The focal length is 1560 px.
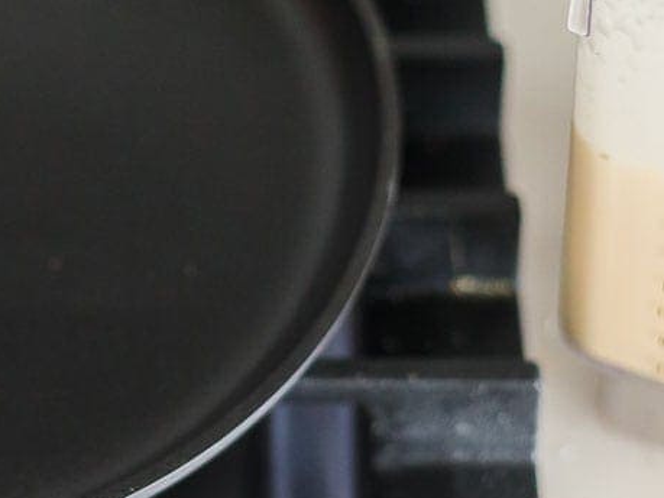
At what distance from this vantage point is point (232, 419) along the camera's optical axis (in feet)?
1.36

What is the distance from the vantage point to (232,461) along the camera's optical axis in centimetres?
52

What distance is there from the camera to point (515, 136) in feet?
2.00

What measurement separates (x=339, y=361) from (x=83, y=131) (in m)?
0.13

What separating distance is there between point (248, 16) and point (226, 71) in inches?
1.1

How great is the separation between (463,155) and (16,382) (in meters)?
0.19

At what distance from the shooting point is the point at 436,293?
538 mm

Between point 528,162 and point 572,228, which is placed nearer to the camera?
point 572,228

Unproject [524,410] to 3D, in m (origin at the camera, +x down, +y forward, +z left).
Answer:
(0.05, 0.49, -0.06)

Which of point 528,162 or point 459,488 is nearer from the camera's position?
point 459,488

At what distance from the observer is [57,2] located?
582 millimetres

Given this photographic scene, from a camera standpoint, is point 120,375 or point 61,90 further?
point 61,90

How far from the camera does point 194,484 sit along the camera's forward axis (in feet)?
1.70

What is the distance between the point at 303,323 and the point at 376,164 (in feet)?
0.21

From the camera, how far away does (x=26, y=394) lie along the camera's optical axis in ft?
1.53

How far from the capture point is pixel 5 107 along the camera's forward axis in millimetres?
551

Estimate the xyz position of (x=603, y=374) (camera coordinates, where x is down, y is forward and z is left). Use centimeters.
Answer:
(4, 53, -9)

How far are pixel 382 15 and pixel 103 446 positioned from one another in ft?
0.77

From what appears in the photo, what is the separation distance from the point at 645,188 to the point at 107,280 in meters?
0.17

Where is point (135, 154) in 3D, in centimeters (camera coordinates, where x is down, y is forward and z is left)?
(-3, 53, 7)

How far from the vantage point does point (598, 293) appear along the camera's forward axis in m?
0.49
